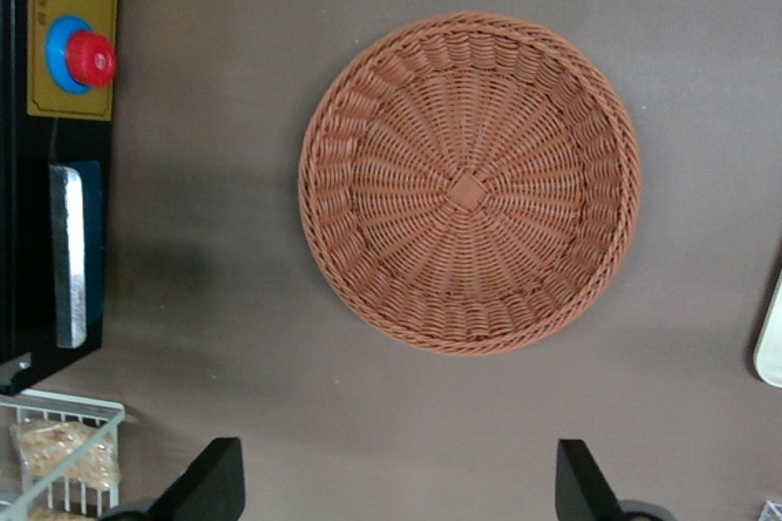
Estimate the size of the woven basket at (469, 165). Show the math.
Actual size: about 29.4 cm
Edge pixels: (469, 13), (469, 353)
Size in pixels = 353 - 13 = 340 px
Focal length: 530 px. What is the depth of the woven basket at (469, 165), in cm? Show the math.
Distance = focal length * actual size / size in pixels = 530 * 29.4 / 340 = 45.8 cm
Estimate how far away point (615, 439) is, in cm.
58.3
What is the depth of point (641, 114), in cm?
48.7
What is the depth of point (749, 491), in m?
0.594
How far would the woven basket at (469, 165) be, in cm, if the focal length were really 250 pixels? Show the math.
Distance = focal length * actual size / size in pixels = 250 * 29.4 / 340 = 21.6 cm
